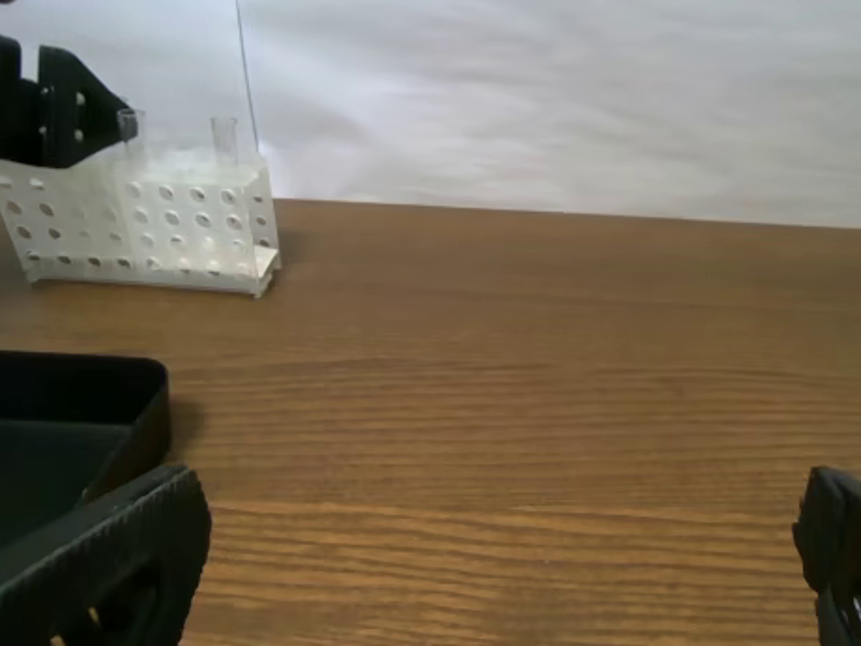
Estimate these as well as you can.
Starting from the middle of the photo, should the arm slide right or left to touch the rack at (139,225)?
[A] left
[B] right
[A] left
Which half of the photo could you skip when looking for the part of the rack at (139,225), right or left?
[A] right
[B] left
[A] right
